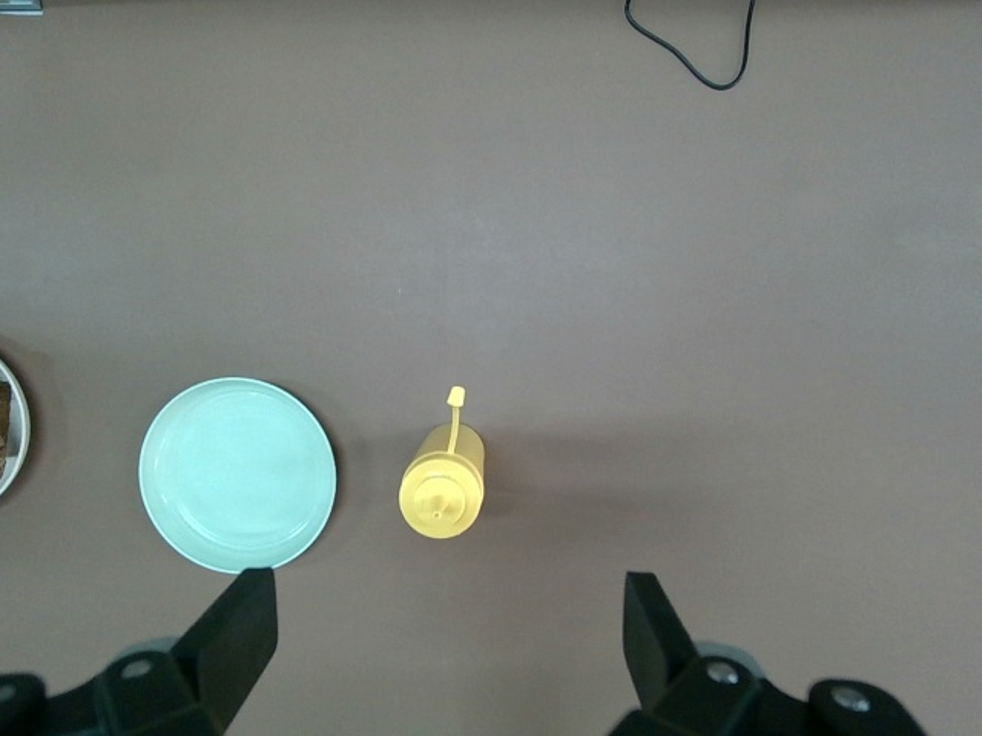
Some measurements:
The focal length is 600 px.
The bottle near (439, 494) - right of the hand or not?
(A) No
(B) Yes
Answer:
A
